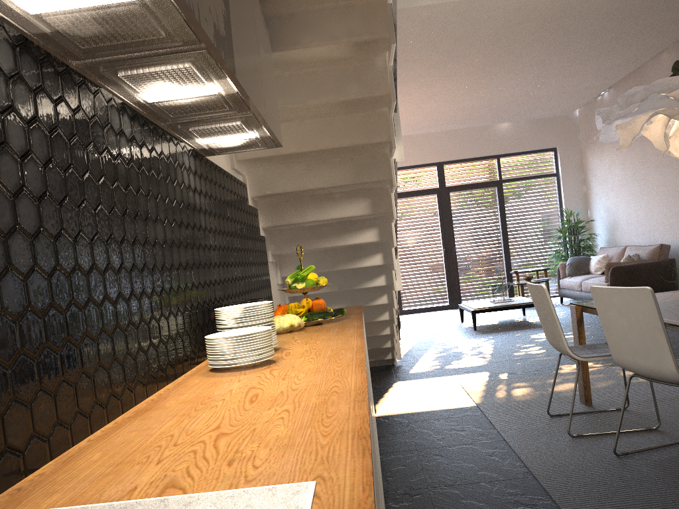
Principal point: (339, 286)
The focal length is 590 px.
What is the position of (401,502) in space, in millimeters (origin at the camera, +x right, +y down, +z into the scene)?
(300, 1045, 2840)

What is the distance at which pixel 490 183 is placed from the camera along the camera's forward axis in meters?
11.5

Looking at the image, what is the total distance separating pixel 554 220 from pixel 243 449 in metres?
11.6

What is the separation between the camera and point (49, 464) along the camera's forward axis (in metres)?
1.07

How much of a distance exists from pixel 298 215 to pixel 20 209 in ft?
9.06

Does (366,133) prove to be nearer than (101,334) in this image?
No

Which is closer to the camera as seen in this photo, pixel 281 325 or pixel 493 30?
pixel 281 325

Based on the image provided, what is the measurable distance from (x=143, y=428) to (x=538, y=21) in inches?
245

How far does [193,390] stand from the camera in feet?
5.30

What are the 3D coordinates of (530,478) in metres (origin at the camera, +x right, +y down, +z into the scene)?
(0.96, 0.96, 2.95)

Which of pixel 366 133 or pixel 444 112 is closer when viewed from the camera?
pixel 366 133

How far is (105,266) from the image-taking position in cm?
142

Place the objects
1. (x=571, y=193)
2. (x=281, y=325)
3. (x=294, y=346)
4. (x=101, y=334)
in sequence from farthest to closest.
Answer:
(x=571, y=193) > (x=281, y=325) > (x=294, y=346) > (x=101, y=334)

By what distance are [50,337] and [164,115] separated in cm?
94

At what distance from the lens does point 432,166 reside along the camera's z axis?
454 inches

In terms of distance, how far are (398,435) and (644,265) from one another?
580 centimetres

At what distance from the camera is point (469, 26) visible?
5997 mm

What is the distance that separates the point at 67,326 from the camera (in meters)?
1.21

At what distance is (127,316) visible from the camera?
152cm

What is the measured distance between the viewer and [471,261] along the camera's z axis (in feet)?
38.3

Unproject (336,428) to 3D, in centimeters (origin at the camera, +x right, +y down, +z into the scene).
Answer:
(-1, 26, 108)

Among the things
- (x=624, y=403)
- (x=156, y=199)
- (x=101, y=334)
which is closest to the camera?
(x=101, y=334)

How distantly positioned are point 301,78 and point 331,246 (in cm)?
143
